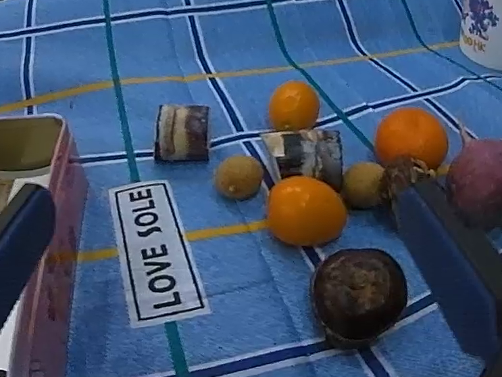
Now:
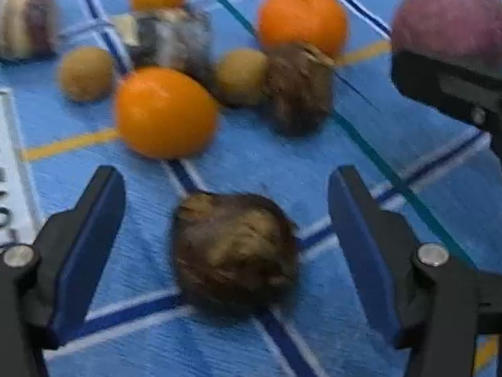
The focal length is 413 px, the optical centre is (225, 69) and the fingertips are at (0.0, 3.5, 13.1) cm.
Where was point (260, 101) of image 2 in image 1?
[378, 204]
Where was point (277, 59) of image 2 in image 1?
[392, 171]
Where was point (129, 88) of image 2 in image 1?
[279, 190]
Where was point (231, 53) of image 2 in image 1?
[356, 165]
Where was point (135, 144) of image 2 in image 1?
[280, 233]
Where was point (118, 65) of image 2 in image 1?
[264, 171]
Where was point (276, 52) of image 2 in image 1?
[392, 165]
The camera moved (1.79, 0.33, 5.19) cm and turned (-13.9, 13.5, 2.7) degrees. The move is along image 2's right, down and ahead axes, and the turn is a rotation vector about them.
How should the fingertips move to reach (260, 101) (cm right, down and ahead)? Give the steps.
Match in image 1: (378, 204)
Lens distortion: too large to triangulate
Depth ≈ 18.3 cm
Right of the camera = (x − centre x) × depth / focal length = (260 − 225) × 18.3 / 413 = 1.6 cm
Down from the camera = (y − centre y) × depth / focal length = (101 − 69) × 18.3 / 413 = 1.4 cm
From the fingertips = (right, down, depth) − fingertips = (1.6, 1.4, 18.3) − (0.0, 3.5, 13.1) = (1.6, -2.1, 5.2) cm
Between the fingers? no
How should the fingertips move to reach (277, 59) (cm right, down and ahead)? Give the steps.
Match in image 1: (392, 171)
Lens distortion: too large to triangulate
Depth ≈ 17.0 cm
Right of the camera = (x − centre x) × depth / focal length = (277 − 225) × 17.0 / 413 = 2.1 cm
Down from the camera = (y − centre y) × depth / focal length = (59 − 69) × 17.0 / 413 = -0.4 cm
From the fingertips = (right, down, depth) − fingertips = (2.1, -0.4, 17.0) − (0.0, 3.5, 13.1) = (2.1, -3.9, 3.9) cm
Between the fingers? no
